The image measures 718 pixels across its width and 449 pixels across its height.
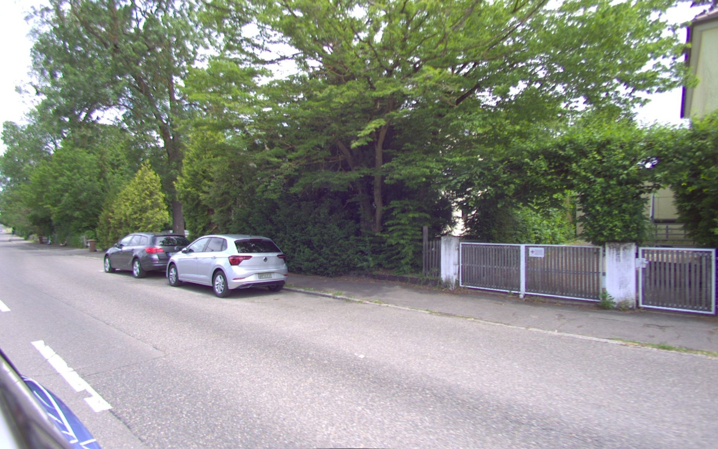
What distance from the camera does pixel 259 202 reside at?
14.0 m

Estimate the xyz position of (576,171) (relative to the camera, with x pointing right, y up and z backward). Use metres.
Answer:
(4.69, 1.04, -7.84)

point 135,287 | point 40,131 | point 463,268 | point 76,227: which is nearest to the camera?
point 463,268

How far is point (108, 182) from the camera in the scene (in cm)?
3594

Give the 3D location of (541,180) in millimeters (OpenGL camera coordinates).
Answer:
(3834, 854, -7620)

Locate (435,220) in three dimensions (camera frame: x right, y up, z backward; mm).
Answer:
(2801, 98, -12661)

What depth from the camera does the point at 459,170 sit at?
953 cm

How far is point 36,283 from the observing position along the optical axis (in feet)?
35.4

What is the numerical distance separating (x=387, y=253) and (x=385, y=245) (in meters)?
0.48

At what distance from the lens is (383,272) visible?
35.6 feet

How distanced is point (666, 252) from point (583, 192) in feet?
6.37

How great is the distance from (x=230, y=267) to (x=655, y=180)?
8597 mm

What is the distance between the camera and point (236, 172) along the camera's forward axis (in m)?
15.8

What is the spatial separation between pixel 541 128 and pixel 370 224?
595cm

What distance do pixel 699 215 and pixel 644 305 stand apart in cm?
305

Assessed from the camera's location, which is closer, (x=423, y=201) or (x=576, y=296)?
(x=576, y=296)

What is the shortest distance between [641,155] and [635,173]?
329mm

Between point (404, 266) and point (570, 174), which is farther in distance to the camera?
point (404, 266)

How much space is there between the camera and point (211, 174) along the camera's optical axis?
52.4 ft

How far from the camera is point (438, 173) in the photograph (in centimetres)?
908

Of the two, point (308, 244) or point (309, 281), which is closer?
point (309, 281)

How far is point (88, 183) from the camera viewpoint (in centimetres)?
3428

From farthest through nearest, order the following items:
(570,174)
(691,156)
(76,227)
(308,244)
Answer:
(76,227) → (308,244) → (570,174) → (691,156)
